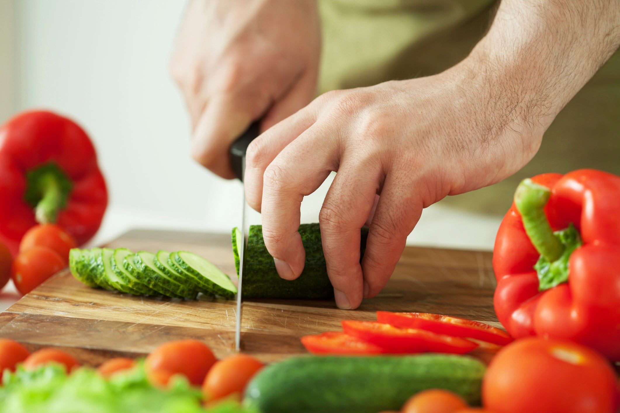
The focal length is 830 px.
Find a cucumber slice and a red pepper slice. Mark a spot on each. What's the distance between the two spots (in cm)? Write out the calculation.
Cucumber slice: pixel (160, 277), depth: about 49.4 cm
Red pepper slice: pixel (445, 326), depth: about 43.8 cm
Gap in the image plane: about 16.2 cm
Depth gap = 49.4 - 43.8 = 5.6 cm
Distance = sqrt(gap in the image plane^2 + depth gap^2) = sqrt(16.2^2 + 5.6^2) = 17.1 cm
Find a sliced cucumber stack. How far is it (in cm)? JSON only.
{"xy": [150, 273], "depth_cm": 49.5}
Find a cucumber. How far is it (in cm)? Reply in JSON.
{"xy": [268, 274], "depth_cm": 49.6}
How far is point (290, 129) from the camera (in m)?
0.486
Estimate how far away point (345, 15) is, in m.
0.715
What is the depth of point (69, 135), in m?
0.707
